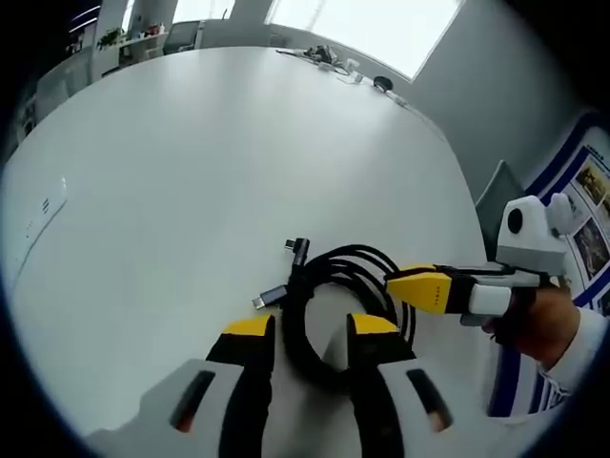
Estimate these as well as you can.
(1) What's the depth to point 252,349? Measure in inches. Digits only.
Solution: 2.9
(2) Quick check: how far is point 471,131 from point 366,148? Measure in inches. Digits only.
Solution: 70.1
(3) Point 206,347 is less than 6 inches from camera, true? True or false?
Solution: True.
(4) Guess how far point 271,322 is from the lens. Measure in inches. Digits only.
Solution: 4.0
(5) depth of point 390,77
Measure in inches. Digits only.
Solution: 52.7
(6) Is point 471,131 more remote from the camera than point 366,148? True or false?
Solution: True.
(7) How far off is point 353,202 from whoever took this picture? Measure in inches. Digits only.
Solution: 8.9
(8) From point 271,322, how far is point 353,202? Measure in inches. Digits only.
Solution: 6.5
